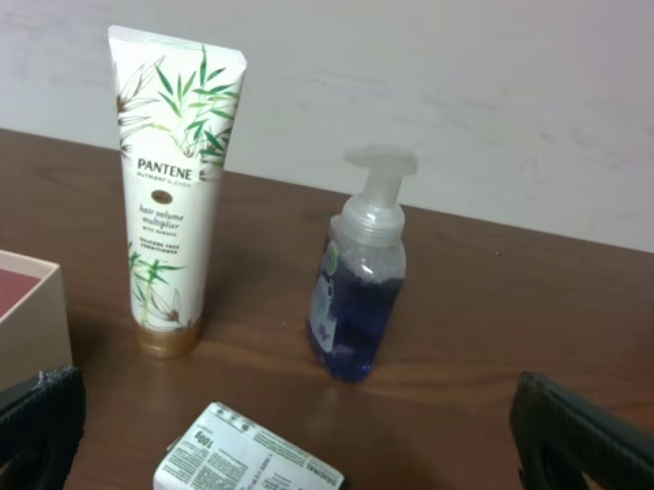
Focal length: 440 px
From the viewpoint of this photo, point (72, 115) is 0.573 m away.
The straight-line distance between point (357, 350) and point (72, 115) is 0.514 m.
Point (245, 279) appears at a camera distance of 0.410 m.
